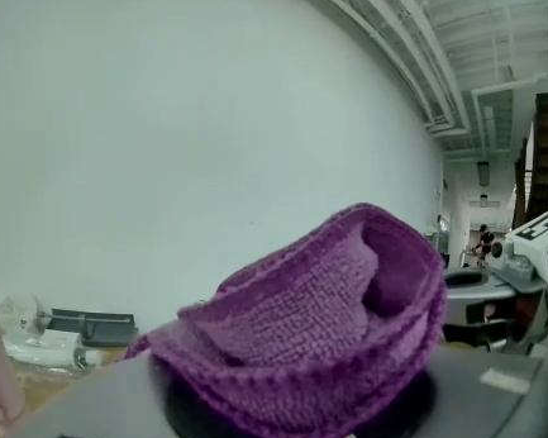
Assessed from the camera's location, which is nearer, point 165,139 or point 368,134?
point 165,139

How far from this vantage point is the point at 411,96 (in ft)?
5.414

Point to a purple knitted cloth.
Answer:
(314,327)

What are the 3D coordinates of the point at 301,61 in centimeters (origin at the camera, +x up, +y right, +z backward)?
(83.8, 13.1, -84.8)

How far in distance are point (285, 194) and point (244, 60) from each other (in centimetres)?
61.7

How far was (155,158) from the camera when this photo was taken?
1.828ft

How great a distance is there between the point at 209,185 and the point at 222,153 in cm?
12.7

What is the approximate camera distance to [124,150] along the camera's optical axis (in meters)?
0.504

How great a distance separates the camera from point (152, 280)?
56.1 centimetres

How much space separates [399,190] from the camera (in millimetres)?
1441

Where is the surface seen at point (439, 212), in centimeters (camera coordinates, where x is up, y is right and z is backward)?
(14.1, 249.8, -229.2)

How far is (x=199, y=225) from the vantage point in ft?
2.115

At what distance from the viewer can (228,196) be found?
0.698 m

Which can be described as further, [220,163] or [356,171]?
[356,171]

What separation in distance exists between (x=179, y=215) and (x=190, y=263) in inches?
6.67

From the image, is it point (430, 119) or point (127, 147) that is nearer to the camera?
point (127, 147)

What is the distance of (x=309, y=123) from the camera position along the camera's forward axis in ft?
2.913

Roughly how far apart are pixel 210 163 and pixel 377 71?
1621 mm
